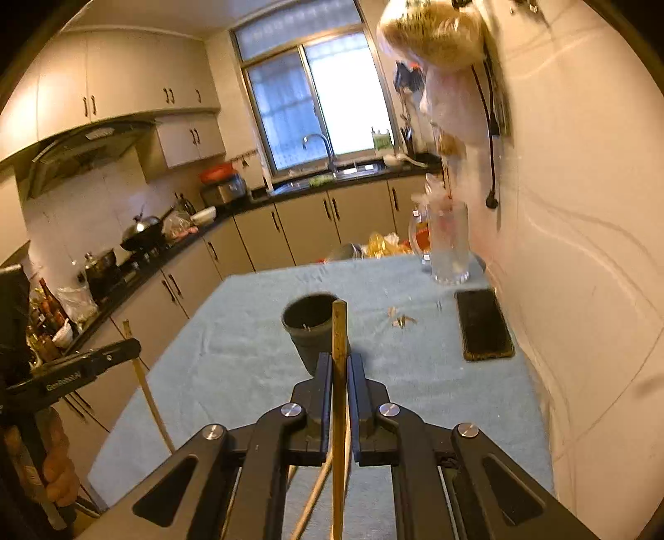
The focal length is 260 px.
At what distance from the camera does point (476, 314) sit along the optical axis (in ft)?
1.22

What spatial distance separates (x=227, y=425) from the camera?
0.31 meters

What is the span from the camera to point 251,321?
52.0cm

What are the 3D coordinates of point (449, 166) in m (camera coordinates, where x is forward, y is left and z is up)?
(1.048, -0.551, 0.623)

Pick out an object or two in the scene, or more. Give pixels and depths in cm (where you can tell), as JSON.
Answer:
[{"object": "dark phone", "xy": [484, 324], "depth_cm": 35.0}, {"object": "clear glass jug", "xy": [447, 240]}]

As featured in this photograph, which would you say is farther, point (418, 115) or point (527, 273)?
point (418, 115)

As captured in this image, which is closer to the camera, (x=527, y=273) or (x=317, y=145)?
(x=527, y=273)

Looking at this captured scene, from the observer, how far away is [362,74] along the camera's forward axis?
1443 mm

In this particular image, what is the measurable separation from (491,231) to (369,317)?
1.706 ft

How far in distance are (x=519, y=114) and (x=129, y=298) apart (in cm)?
145.2

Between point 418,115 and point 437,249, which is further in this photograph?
point 418,115

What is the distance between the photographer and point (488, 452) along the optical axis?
4.9 cm

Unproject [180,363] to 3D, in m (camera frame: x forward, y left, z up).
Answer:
(0.446, 0.325, -0.145)

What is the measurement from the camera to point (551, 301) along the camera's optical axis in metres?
0.35

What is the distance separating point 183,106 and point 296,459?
2136 millimetres

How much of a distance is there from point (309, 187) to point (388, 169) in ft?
1.60

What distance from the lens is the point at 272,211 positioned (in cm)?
158.5

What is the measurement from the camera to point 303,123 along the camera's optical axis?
1790mm
